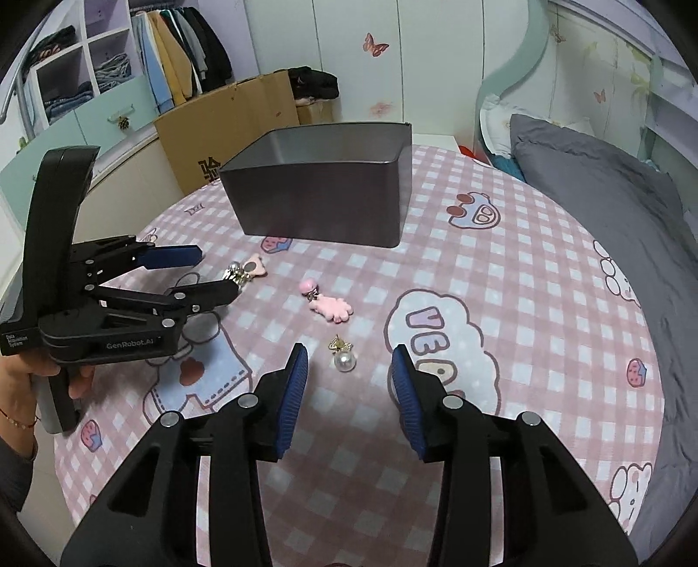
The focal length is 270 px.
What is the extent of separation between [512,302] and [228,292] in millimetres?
187

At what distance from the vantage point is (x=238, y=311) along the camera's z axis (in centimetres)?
17.1

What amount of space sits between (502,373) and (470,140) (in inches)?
55.55

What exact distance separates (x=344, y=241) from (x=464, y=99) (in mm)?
1301

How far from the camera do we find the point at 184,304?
0.438 ft

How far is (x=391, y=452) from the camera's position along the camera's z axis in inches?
4.16

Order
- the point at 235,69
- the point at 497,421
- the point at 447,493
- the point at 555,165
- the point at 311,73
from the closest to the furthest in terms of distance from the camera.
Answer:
the point at 447,493, the point at 497,421, the point at 555,165, the point at 311,73, the point at 235,69

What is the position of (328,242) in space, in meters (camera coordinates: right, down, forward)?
(-0.015, -0.033, 0.206)

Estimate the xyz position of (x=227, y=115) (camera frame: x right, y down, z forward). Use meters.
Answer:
(-0.358, -0.503, 0.629)

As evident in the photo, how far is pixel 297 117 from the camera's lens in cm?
90.7

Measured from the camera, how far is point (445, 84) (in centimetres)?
96.5

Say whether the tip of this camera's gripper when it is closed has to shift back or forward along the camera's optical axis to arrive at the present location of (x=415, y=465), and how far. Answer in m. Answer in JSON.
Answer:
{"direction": "back", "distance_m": 0.030}

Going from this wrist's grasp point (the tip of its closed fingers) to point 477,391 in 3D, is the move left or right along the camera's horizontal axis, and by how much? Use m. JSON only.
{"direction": "right", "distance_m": 0.065}

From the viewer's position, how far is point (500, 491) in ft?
0.27

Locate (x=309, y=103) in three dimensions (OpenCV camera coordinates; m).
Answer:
(-0.159, -0.755, 0.937)

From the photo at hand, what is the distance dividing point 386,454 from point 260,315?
11.2 cm

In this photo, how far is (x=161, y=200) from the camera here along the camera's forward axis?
826 millimetres

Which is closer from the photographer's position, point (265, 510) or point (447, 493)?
point (447, 493)

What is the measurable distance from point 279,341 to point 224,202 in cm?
20.6

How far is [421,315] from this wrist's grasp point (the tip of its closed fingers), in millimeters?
51

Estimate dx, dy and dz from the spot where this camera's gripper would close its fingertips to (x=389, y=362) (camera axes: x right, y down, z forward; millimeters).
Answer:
(21, 4, 7)

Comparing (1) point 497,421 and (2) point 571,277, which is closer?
(1) point 497,421

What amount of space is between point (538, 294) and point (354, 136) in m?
0.20

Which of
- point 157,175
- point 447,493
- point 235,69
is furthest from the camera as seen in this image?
point 235,69

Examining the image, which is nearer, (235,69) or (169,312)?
(169,312)

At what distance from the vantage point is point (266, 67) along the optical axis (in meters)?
1.03

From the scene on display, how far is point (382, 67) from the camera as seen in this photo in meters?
0.97
